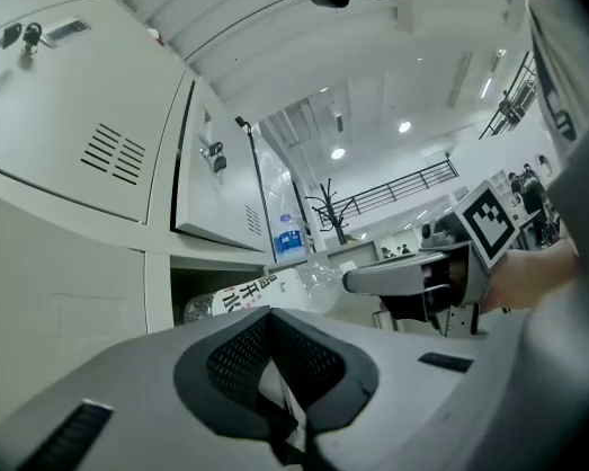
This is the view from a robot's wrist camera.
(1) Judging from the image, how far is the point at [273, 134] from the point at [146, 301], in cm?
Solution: I'd say 412.4 centimeters.
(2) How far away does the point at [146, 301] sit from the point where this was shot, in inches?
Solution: Depth: 4.8 inches.
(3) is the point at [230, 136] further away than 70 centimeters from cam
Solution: No.
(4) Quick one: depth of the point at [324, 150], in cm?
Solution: Estimated at 487.2 centimeters.
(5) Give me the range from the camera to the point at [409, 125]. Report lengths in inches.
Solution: Close to 176.2 inches.
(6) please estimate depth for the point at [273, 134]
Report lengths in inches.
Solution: Maybe 136.9 inches.
